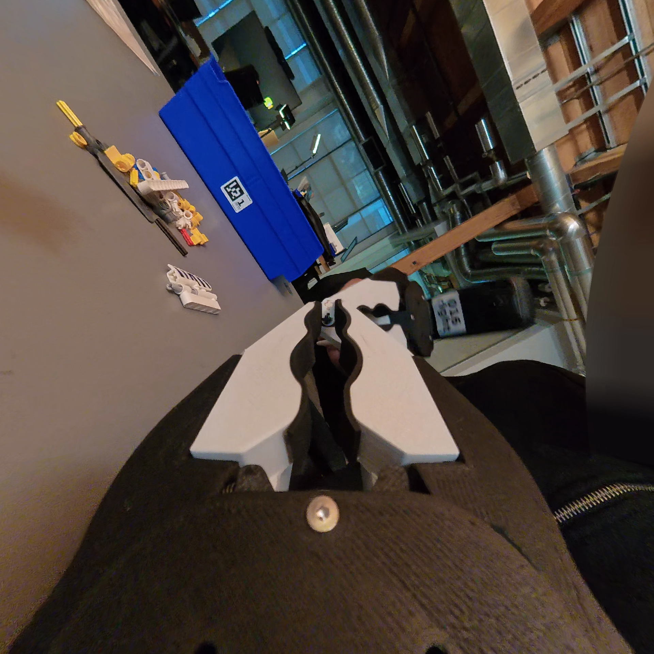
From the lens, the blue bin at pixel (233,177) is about 39.3 cm away.
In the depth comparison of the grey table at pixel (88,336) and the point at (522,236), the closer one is the grey table at pixel (88,336).
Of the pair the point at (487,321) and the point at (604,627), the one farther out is the point at (487,321).
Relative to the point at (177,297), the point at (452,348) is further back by 334.1 cm.
